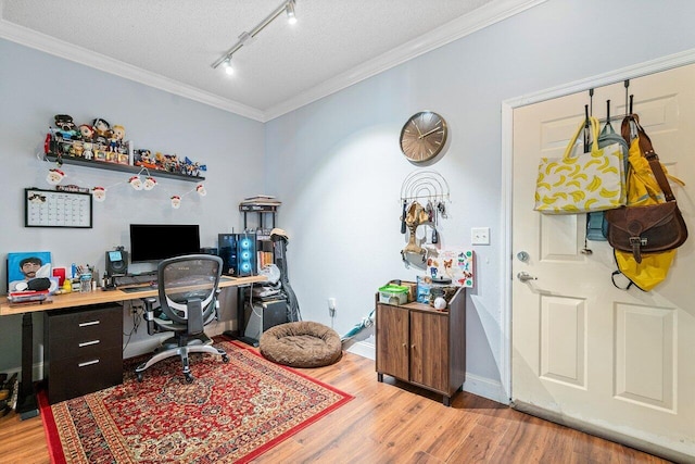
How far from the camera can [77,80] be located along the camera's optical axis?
2.69m

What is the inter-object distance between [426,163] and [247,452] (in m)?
2.28

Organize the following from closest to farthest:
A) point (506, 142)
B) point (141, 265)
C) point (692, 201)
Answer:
point (692, 201) → point (506, 142) → point (141, 265)

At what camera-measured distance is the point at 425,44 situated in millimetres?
2529

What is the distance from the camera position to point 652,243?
162 cm

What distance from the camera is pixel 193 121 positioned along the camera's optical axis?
136 inches

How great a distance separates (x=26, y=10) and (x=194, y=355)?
2.94 m

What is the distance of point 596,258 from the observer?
6.04 ft

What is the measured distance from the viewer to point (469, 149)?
2.34 meters

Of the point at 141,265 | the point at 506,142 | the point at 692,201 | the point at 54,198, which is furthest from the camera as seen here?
the point at 141,265

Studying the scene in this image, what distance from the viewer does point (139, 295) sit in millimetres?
2414

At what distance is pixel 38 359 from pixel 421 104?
371cm

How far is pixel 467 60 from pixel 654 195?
1480 millimetres

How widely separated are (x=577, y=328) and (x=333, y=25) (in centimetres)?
266

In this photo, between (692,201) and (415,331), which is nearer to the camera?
(692,201)

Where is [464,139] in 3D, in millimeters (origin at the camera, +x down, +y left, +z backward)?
(-697, -881, -2365)

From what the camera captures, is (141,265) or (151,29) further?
(141,265)

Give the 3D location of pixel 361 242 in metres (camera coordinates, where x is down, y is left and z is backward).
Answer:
(0.10, -0.13, -3.03)

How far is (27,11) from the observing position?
86.7 inches

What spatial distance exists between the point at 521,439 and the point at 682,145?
5.87 feet

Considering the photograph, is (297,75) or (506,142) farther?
(297,75)

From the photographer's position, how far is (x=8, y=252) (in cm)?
238

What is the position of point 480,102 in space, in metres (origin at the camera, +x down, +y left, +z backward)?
(-0.94, -0.97, -2.29)
